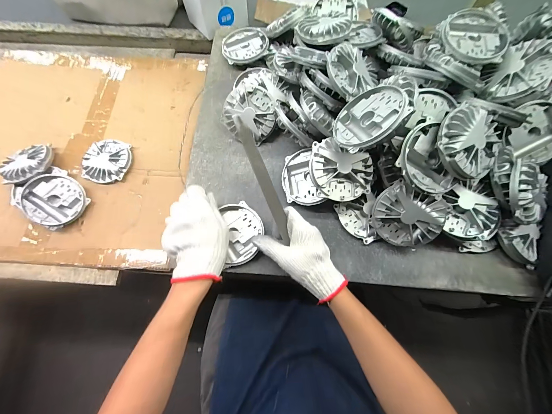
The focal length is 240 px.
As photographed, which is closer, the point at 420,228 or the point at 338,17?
the point at 420,228

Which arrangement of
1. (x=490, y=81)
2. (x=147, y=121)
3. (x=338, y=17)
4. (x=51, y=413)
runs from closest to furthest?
(x=490, y=81) < (x=338, y=17) < (x=147, y=121) < (x=51, y=413)

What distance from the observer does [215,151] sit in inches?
19.87

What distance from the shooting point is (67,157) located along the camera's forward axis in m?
0.59

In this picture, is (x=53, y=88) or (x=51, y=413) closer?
(x=53, y=88)

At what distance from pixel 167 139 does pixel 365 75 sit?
0.47m

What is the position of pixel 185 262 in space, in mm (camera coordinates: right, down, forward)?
(-137, 84, 360)

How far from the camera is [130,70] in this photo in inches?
26.21

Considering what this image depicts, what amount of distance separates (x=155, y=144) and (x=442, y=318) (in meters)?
1.47

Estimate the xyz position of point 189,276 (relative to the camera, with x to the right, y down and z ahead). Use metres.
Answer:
(-0.129, 0.104, 0.355)

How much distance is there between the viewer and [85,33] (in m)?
0.68

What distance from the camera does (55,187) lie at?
51.3 centimetres

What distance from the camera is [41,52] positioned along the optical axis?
685 millimetres

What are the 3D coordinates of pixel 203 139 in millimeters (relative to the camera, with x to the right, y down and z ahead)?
(-158, -146, 515)

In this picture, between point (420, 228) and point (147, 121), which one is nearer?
point (420, 228)

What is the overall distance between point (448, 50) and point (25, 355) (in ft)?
5.86

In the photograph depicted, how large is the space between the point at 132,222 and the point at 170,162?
16.4cm

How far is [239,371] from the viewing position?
0.46 m

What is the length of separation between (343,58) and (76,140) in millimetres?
660

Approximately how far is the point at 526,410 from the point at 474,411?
21.1 cm

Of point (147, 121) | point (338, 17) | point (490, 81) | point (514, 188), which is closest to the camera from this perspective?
point (514, 188)

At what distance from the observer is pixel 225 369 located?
0.47 meters

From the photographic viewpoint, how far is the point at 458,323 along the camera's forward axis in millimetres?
1116
